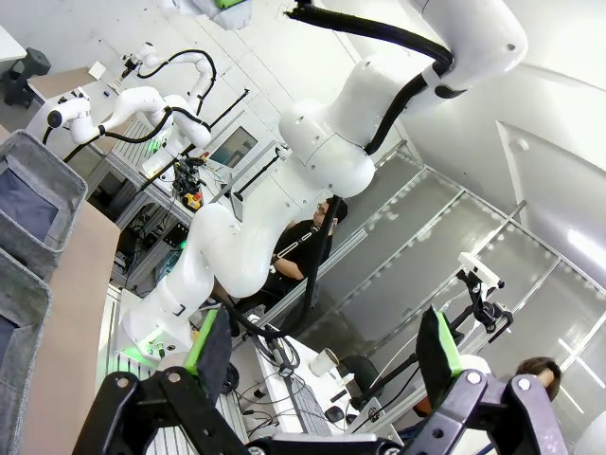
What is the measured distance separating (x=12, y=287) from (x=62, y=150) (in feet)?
4.33

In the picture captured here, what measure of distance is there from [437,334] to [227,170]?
290.2cm

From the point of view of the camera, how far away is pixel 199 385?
95 mm

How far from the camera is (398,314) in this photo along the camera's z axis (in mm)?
2775

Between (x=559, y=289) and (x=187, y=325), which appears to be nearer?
(x=187, y=325)

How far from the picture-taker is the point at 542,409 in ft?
0.25

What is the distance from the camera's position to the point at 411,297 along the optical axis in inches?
110.20

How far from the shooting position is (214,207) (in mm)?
776

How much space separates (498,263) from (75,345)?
275.2 cm

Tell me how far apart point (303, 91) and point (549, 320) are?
299.3 centimetres

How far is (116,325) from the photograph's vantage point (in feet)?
2.49

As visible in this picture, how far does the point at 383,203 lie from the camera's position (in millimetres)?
3643

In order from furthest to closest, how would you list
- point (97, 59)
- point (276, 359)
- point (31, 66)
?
point (97, 59), point (31, 66), point (276, 359)

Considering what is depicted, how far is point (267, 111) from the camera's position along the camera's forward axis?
325.8cm

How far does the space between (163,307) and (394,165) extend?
3.57 metres

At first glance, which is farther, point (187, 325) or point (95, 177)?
point (95, 177)

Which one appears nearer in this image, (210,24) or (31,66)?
(31,66)

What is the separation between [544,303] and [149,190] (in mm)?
2654

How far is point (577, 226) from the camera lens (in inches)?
73.36

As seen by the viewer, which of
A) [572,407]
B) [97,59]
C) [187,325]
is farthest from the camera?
[97,59]

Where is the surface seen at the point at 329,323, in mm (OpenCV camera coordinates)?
(207, 838, 3142)

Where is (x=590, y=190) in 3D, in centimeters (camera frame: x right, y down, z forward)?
(172.2, -26.7, 156.9)

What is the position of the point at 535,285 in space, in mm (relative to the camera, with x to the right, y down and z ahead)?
(1692, 383, 2139)
